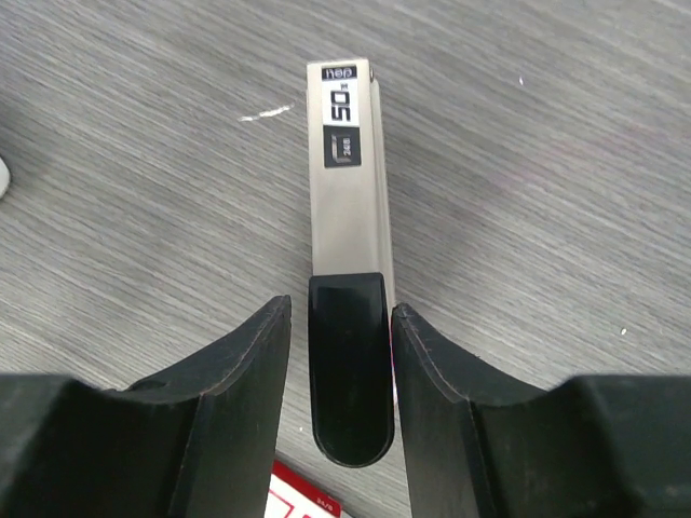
i need the depth for point column 588, row 267 18.4 centimeters.
Distance of point column 199, row 167 from camera < 25 centimeters? Yes.
Kindly provide the distance between point column 381, row 337 and point column 180, row 295. 11.0 centimeters.
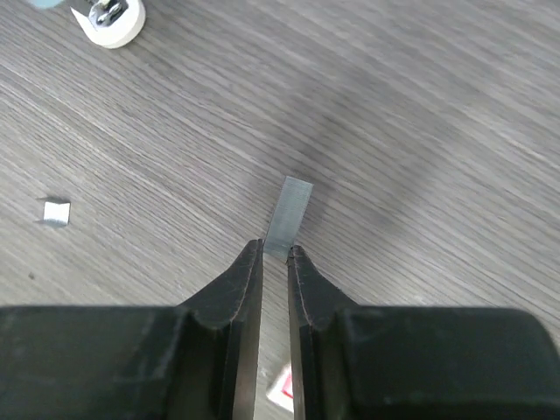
i need the depth for point column 187, row 174 16.7 centimeters.
Distance of point column 143, row 241 from camera < 7.1 centimeters? No.
Kindly provide the distance between point column 542, row 17 and point column 69, row 188. 23.0 centimeters.
